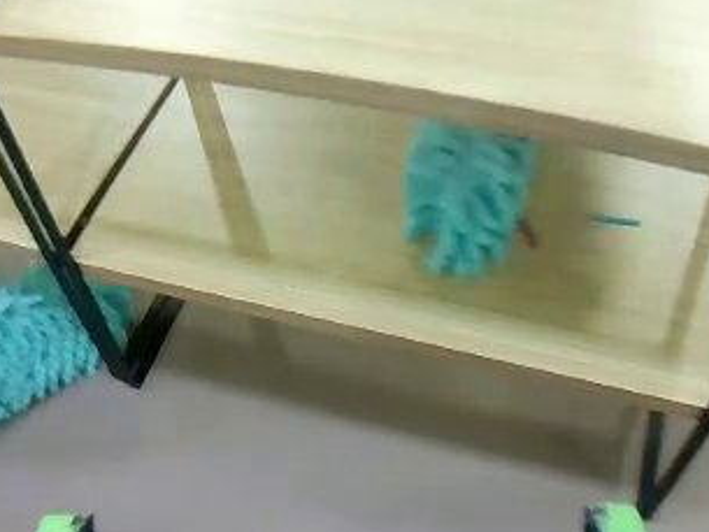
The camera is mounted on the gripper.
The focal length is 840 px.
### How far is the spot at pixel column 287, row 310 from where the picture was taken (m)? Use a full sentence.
Measured from the camera, the spot at pixel column 287, row 310 is 0.475 m away.

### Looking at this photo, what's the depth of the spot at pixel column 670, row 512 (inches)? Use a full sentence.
From the viewpoint of this photo, the spot at pixel column 670, row 512 is 21.6 in away.

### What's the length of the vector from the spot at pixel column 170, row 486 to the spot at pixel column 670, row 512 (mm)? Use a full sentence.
The distance of the spot at pixel column 170, row 486 from the spot at pixel column 670, row 512 is about 360 mm.

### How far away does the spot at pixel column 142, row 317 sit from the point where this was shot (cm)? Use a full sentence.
The spot at pixel column 142, row 317 has a depth from the camera of 67.4 cm.

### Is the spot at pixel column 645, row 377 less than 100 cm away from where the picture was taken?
Yes

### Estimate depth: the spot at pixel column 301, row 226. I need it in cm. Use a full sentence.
Seen from the camera, the spot at pixel column 301, row 226 lies at a depth of 51.3 cm.

